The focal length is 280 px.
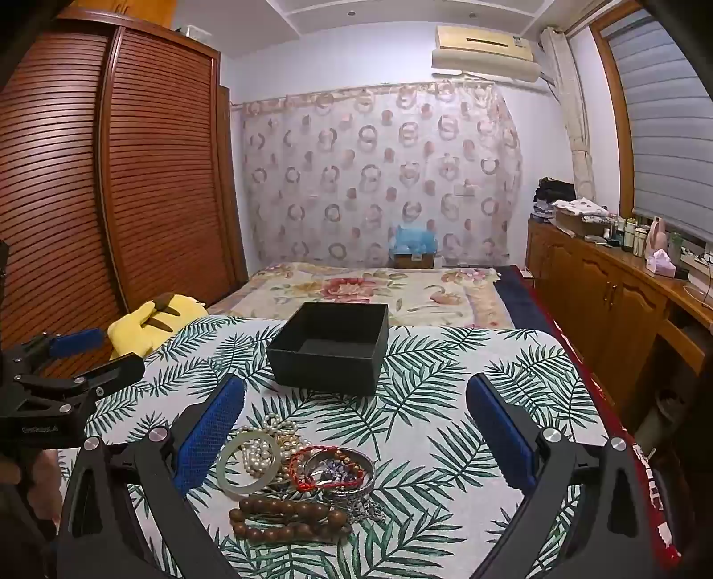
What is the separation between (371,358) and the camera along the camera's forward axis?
277 millimetres

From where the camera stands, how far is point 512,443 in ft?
0.220

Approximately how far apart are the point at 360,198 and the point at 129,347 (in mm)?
1915

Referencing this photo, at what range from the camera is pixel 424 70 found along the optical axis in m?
1.542

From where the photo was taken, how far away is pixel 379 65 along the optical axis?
5.206ft

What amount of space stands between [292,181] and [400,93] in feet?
3.752

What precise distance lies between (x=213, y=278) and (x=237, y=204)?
3.965ft

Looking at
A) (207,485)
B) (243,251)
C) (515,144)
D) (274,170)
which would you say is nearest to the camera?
(207,485)

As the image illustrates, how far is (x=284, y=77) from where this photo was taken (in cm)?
172.5

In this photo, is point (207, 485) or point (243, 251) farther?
point (243, 251)

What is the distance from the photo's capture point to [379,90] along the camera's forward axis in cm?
167.5

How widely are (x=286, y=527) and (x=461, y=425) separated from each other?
19.3 centimetres

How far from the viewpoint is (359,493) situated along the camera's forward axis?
17.9 centimetres

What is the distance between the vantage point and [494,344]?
1.176 ft

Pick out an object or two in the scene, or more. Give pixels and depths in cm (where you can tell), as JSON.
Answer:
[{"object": "brown wooden bead bracelet", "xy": [285, 519]}, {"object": "silver bangle", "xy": [361, 483]}, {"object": "pale jade bangle", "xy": [227, 479]}, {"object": "red cord bracelet", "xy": [312, 463]}, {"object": "louvred wooden wardrobe", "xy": [112, 178]}, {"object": "yellow plush toy", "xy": [152, 323], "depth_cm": 64.0}]

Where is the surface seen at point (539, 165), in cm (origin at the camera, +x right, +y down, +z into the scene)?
(148.9, -108.7, 164.8)

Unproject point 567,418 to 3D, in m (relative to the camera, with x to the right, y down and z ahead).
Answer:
(0.237, 0.131, 0.216)

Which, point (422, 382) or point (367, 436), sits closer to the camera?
point (367, 436)
